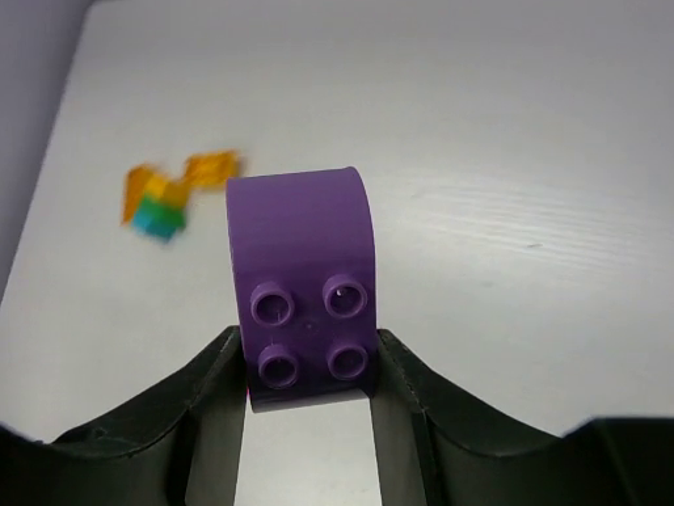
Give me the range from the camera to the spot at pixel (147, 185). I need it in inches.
20.6

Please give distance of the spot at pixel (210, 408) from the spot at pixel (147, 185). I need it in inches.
18.8

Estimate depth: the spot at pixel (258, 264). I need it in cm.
11.4

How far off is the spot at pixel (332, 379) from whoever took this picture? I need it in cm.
12.7

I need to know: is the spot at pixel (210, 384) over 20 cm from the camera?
No.

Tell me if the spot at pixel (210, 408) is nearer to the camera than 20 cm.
Yes.

